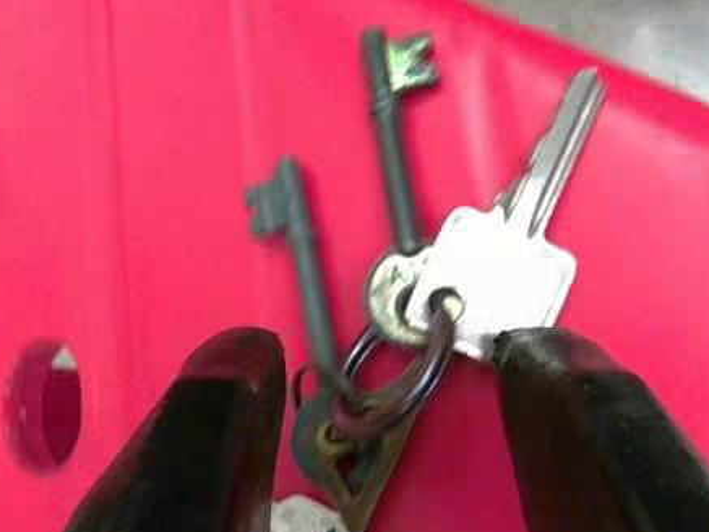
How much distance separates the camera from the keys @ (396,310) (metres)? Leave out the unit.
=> 0.115
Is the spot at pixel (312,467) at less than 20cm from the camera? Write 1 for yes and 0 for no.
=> 1
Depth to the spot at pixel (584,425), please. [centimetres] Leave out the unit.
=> 6.8
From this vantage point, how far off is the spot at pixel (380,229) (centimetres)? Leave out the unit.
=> 12.9
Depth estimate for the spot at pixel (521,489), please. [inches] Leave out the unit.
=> 3.6
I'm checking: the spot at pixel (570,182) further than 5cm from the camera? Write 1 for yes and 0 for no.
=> 1
